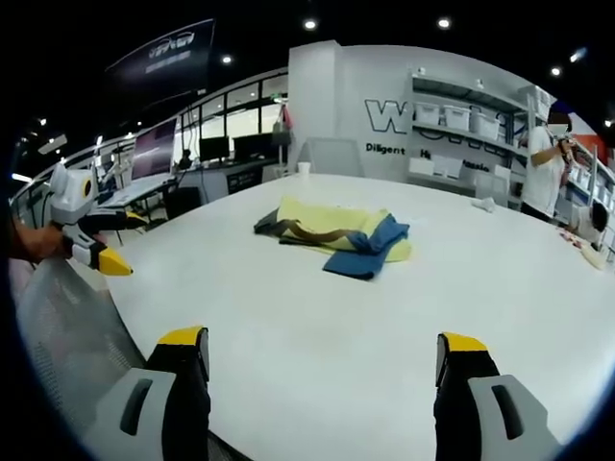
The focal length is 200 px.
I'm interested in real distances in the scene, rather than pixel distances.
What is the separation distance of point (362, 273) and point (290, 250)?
0.146 meters

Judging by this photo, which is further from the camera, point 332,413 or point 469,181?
point 469,181

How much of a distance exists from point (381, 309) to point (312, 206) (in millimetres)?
343

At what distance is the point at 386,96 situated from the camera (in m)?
2.093

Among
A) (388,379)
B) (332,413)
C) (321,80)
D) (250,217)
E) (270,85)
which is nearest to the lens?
(332,413)

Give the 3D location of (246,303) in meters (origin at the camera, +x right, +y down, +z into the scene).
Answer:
(-0.097, 0.084, 0.252)

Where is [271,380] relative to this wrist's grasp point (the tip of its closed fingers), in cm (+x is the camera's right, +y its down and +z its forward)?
(-5.6, 7.8, 2.8)

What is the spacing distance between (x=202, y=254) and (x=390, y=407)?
0.403m

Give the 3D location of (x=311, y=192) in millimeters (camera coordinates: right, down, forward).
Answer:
(-28, -187, 779)

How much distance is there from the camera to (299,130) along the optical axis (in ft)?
8.155

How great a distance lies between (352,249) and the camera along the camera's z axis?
0.369 metres

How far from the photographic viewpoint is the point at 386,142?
2.365 metres

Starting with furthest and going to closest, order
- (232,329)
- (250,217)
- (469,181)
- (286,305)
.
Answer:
(469,181) > (250,217) > (286,305) > (232,329)

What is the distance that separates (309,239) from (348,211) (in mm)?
134

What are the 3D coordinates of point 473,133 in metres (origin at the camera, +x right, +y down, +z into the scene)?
(1.535, -1.061, 1.376)

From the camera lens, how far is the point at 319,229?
45.1 centimetres

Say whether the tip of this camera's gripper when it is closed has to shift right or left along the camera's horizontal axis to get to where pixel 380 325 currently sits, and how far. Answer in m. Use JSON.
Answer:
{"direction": "right", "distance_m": 0.062}

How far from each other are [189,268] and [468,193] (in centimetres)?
245.8

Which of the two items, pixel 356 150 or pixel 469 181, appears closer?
pixel 356 150

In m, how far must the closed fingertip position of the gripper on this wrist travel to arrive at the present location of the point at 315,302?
0.136

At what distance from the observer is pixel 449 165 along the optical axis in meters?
1.879

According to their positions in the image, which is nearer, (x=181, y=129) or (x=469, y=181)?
(x=469, y=181)

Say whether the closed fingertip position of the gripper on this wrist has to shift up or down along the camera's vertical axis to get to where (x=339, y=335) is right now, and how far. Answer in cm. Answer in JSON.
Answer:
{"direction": "down", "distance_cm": 5.2}

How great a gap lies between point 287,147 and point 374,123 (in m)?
1.241

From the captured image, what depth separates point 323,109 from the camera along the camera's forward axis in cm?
226.1

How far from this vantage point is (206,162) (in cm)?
238.9

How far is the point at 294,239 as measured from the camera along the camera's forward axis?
0.409m
